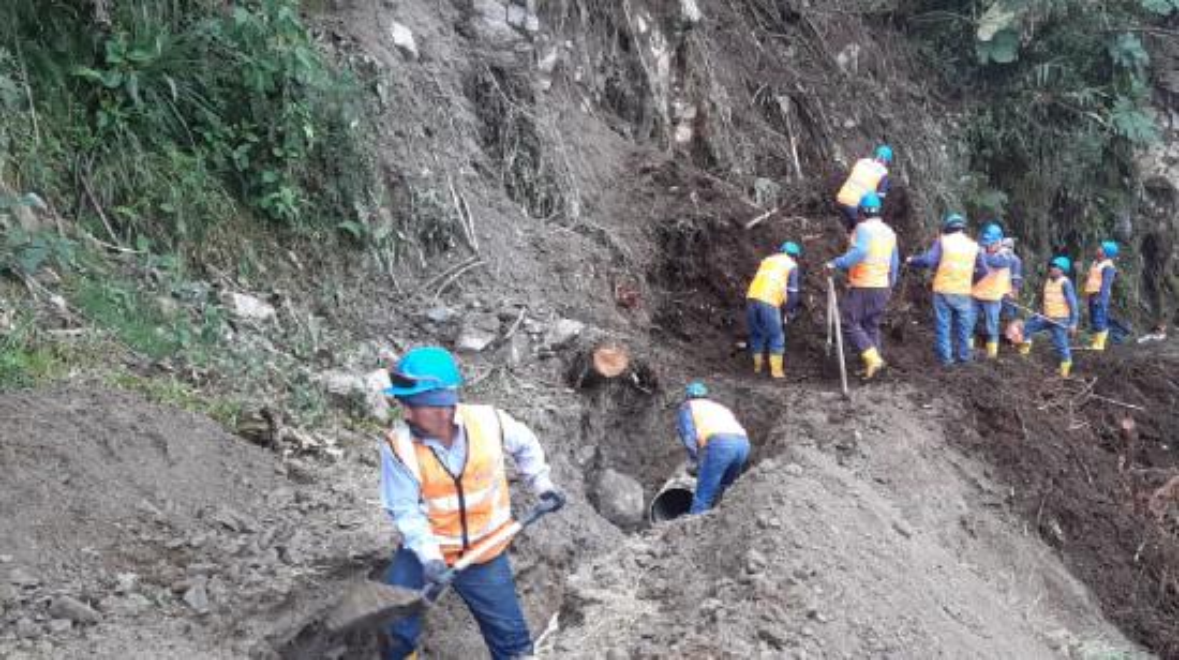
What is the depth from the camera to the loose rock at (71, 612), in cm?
424.6
